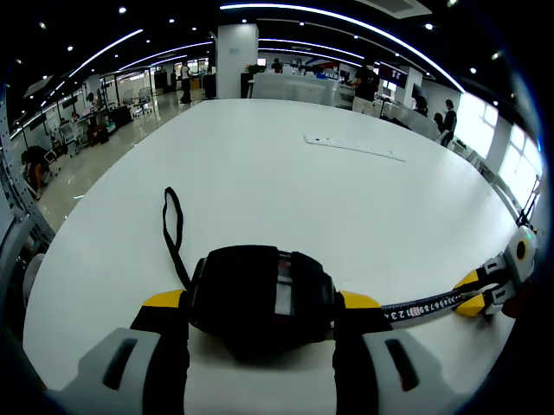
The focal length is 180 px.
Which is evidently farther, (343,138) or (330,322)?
(343,138)

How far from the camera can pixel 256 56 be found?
143.36 inches

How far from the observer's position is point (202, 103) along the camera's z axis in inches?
29.05

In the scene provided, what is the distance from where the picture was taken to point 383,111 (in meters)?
2.318

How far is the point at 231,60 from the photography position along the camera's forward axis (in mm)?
3554

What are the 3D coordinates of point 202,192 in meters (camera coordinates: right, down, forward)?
(-0.092, -0.025, 0.237)

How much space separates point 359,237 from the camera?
0.195m

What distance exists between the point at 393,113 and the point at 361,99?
707 mm

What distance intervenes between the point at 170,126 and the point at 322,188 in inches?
19.71

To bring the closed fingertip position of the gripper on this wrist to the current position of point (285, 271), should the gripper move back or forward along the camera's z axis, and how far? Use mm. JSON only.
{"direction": "back", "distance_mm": 39}

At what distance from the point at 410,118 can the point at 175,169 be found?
199.8 centimetres

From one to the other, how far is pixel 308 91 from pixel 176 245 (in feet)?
3.311

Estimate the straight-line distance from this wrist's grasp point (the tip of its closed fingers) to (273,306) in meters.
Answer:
0.054

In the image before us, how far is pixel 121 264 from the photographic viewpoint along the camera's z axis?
14.5 cm

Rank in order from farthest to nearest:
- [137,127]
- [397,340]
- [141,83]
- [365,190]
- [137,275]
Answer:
[141,83]
[137,127]
[365,190]
[137,275]
[397,340]

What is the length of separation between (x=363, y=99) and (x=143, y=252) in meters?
3.007

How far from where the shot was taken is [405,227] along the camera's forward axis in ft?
0.686

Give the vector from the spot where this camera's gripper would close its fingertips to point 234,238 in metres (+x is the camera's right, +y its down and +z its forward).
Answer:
(-0.040, -0.030, 0.070)

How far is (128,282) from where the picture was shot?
0.133 meters

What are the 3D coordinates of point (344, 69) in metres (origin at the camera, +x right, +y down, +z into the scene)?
(2.530, -4.748, 4.381)

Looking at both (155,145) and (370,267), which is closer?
(370,267)

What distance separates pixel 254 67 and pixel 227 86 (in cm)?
190.7

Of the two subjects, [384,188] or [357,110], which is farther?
[357,110]

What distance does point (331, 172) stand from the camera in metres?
0.295

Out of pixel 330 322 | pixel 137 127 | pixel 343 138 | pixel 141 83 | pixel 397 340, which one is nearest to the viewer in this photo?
pixel 397 340

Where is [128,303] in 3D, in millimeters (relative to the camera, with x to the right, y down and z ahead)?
(-134, 88, 117)

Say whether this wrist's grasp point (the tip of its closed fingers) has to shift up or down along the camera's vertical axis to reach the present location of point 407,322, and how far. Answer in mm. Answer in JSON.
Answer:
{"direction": "down", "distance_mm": 49}
